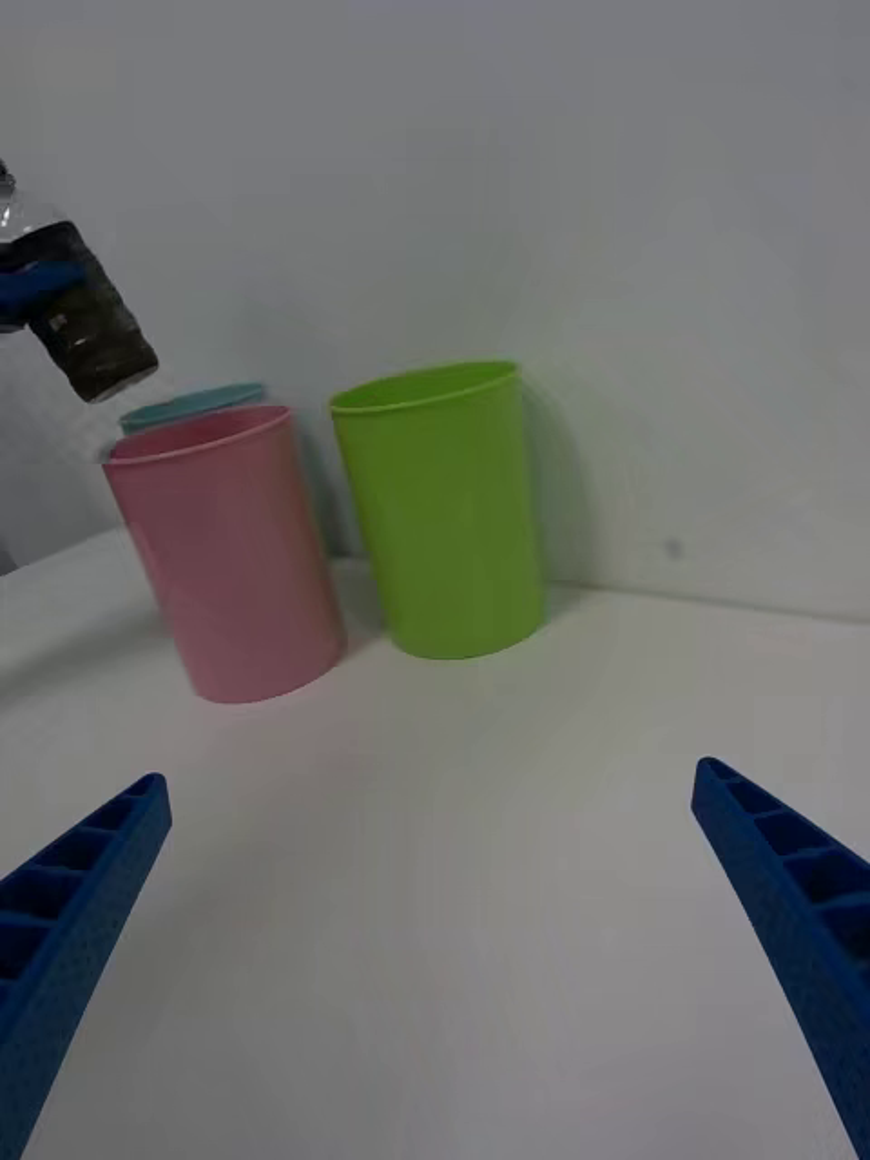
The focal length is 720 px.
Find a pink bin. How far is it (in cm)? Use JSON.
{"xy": [227, 553], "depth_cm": 54.4}
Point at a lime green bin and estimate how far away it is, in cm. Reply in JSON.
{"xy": [444, 508], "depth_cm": 52.9}
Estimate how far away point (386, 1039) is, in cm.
32.3
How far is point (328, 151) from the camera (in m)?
0.581
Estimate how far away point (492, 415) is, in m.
0.505
